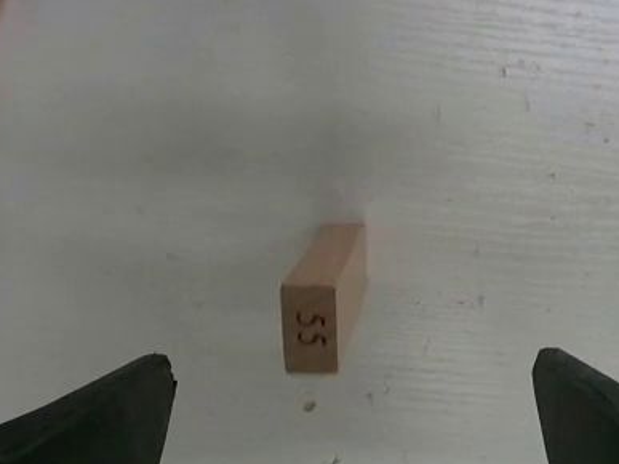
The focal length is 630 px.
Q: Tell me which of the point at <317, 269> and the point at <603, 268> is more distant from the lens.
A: The point at <603, 268> is deeper.
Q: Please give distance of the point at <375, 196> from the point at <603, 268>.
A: Roughly 8.6 centimetres in a straight line.
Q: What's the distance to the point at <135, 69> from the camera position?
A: About 22.9 centimetres.
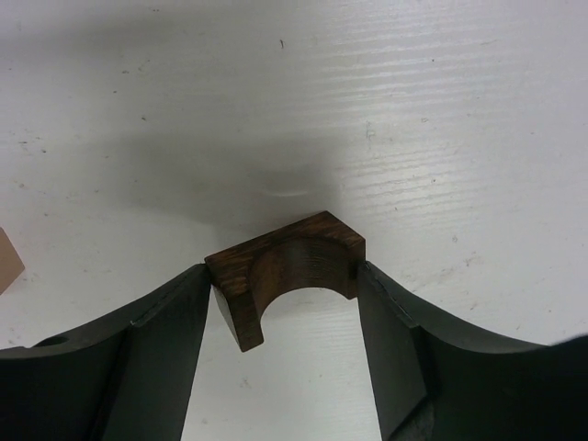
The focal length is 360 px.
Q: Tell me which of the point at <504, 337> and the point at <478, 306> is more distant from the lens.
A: The point at <478, 306> is deeper.
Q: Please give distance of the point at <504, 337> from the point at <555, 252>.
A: Roughly 14.6 centimetres in a straight line.
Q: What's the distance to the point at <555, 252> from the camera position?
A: About 18.6 centimetres.
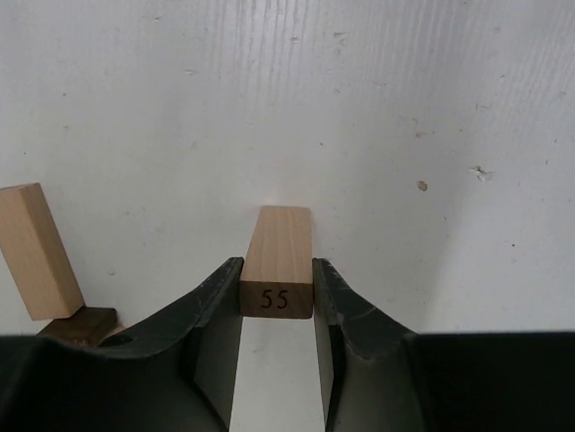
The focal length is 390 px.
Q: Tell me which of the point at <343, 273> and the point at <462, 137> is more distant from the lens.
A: The point at <343, 273> is deeper.
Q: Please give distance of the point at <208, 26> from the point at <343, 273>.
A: Roughly 13.4 centimetres in a straight line.
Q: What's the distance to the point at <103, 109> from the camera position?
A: About 18.8 centimetres.
